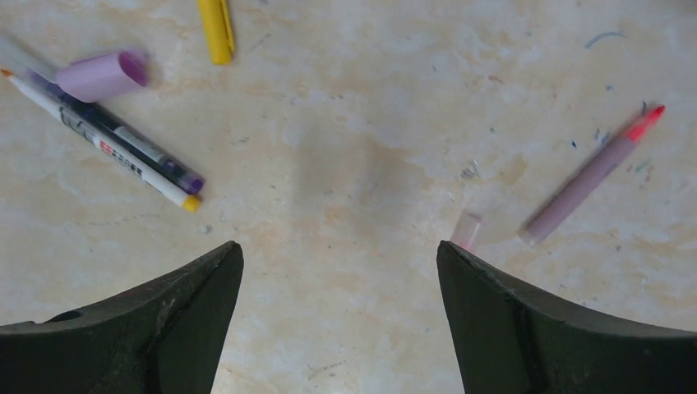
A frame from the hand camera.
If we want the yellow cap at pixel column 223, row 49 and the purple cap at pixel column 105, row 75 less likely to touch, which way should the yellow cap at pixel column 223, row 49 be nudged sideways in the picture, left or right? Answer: Right.
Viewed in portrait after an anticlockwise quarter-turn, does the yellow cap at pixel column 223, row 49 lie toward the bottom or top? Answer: Bottom.
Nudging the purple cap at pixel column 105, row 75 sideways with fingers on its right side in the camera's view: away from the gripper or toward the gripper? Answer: Away from the gripper.
